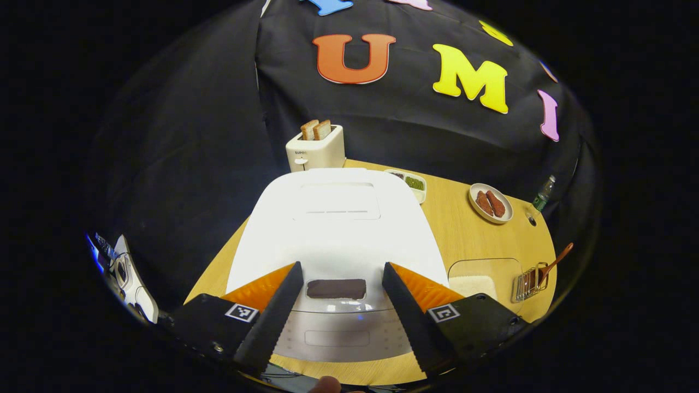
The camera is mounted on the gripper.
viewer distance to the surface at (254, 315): 0.061 m
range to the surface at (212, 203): 0.552 m
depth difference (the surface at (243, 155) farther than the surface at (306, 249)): 0.418 m
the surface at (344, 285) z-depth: 0.145 m
